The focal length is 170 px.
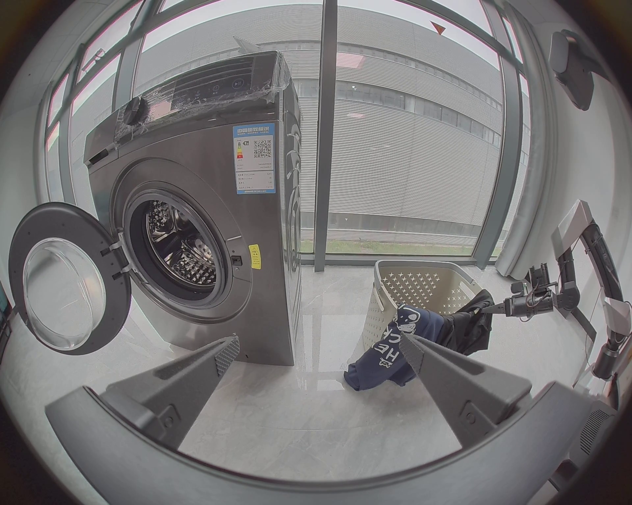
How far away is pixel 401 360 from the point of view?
38.9 cm

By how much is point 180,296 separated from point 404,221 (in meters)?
1.308

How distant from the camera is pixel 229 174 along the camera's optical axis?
0.249m

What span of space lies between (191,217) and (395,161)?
1.111 metres

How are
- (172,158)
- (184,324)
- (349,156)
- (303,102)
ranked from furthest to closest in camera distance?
1. (349,156)
2. (303,102)
3. (184,324)
4. (172,158)

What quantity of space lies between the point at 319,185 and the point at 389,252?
0.762 m

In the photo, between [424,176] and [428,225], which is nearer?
[424,176]

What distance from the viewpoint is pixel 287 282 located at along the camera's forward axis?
374 mm

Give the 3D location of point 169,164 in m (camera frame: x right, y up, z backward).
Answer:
(-0.275, 0.166, -0.236)

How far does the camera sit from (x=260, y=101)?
19.1 centimetres

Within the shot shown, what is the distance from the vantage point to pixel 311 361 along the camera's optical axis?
59.0cm

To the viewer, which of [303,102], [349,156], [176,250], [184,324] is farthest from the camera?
[349,156]

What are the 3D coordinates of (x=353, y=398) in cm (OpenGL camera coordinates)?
(12.6, -49.6, -46.0)

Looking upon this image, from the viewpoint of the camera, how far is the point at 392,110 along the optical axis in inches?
30.86

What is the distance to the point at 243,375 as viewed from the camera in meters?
0.517

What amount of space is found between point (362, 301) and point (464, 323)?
1.812 feet

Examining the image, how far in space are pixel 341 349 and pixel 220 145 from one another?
0.750 metres

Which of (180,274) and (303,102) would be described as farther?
(303,102)

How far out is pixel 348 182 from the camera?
1009 mm

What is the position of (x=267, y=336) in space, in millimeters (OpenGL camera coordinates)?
(-141, -245, -455)

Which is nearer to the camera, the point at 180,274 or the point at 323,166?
the point at 180,274

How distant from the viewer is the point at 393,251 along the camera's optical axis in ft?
4.107

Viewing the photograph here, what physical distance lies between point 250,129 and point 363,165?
907 mm
